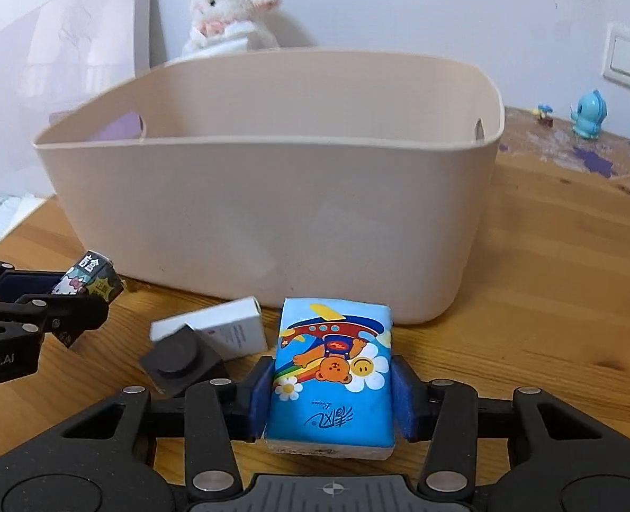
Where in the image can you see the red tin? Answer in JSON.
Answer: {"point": null}
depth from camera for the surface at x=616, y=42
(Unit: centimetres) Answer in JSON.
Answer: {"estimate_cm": 39.3}
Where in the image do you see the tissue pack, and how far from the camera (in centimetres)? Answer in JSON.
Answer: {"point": [332, 380], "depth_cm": 13.0}
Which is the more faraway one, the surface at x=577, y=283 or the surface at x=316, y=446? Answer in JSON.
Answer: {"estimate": "surface at x=577, y=283"}
